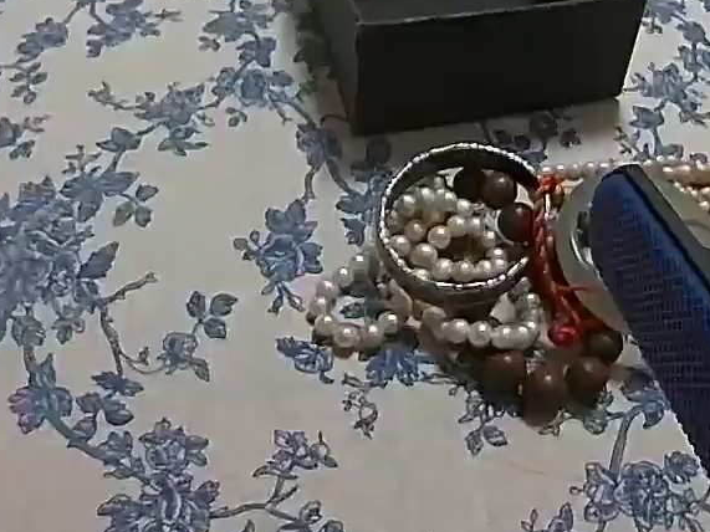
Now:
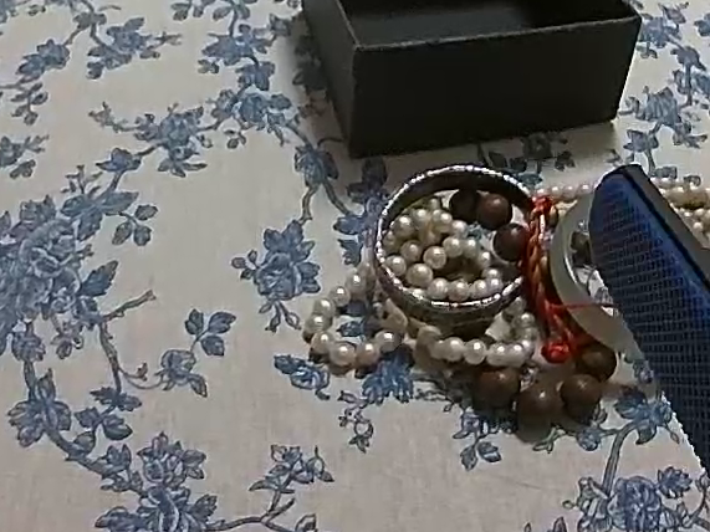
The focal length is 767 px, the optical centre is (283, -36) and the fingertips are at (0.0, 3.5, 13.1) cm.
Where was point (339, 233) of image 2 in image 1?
[342, 212]
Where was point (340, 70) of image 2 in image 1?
[343, 47]
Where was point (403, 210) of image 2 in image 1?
[407, 189]
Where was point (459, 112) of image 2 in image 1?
[463, 89]
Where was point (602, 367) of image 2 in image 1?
[608, 349]
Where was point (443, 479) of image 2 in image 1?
[448, 464]
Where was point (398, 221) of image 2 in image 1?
[402, 200]
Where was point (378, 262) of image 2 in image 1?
[382, 242]
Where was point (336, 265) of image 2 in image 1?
[339, 245]
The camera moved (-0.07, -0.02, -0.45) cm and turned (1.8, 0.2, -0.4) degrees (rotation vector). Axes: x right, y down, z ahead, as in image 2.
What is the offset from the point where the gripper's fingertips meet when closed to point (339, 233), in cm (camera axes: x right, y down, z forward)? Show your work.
Match in image 1: (342, 212)
Lens distortion: small
Corrected for the turn = (342, 212) rotated by (-1.8, -0.2, 0.4) degrees = (338, 239)
Disparity in y = 239 − 233 = 6 px, too small to triangulate
Estimated depth ≈ 27.6 cm
Right of the camera ≈ 2.1 cm
Down from the camera ≈ 10.1 cm
From the fingertips = (right, down, depth) − fingertips = (2.1, 10.1, 27.6) − (0.0, 3.5, 13.1) = (2.1, 6.6, 14.5) cm
Is that point where the fingertips would close? no
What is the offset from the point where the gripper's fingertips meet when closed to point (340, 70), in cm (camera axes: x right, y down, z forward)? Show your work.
Match in image 1: (343, 47)
Lens distortion: small
Corrected for the turn = (343, 47) rotated by (-1.8, -0.2, 0.4) degrees = (340, 72)
Disparity in y = 72 − 70 = 2 px, too small to triangulate
Estimated depth ≈ 31.8 cm
Right of the camera = (x − centre x) × depth / focal length = (340 − 283) × 31.8 / 767 = 2.4 cm
Down from the camera = (y − centre y) × depth / focal length = (70 − (-36)) × 31.8 / 767 = 4.4 cm
From the fingertips = (right, down, depth) − fingertips = (2.4, 4.4, 31.8) − (0.0, 3.5, 13.1) = (2.4, 0.9, 18.7) cm
Is that point where the fingertips would close? no
